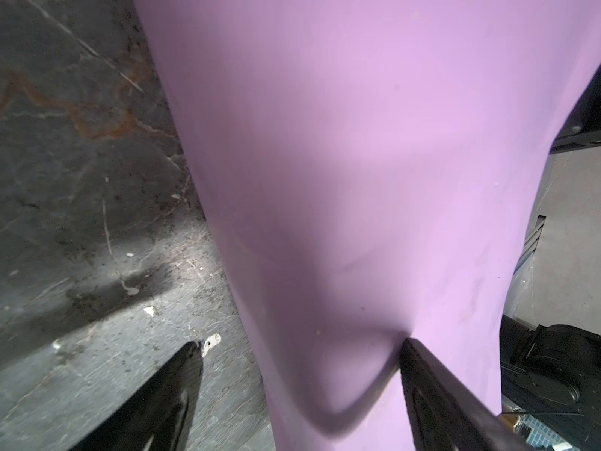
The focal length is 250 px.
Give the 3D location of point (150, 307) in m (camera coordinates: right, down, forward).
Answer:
(-0.065, 0.033, 0.110)

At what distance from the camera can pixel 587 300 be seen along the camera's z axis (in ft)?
1.804

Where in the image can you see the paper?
(370, 176)

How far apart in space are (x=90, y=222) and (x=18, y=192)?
19mm

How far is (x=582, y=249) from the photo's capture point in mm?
523

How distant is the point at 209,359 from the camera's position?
138 millimetres

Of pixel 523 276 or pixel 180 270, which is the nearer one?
pixel 180 270

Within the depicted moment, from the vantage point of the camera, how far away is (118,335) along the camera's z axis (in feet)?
0.350

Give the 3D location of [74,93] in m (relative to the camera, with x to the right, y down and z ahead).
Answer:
(-0.070, -0.038, 0.076)

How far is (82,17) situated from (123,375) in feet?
0.415

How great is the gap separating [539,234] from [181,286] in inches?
29.35

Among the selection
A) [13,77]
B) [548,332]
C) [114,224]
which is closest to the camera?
[13,77]

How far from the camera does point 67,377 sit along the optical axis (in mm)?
101

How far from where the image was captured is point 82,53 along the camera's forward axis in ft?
0.243

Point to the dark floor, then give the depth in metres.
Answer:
(38, 195), 0.079 metres

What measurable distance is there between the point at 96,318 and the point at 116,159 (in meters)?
0.059

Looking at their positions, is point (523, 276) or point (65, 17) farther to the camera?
point (523, 276)

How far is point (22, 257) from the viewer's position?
0.082 meters

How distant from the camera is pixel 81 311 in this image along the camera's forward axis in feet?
0.315
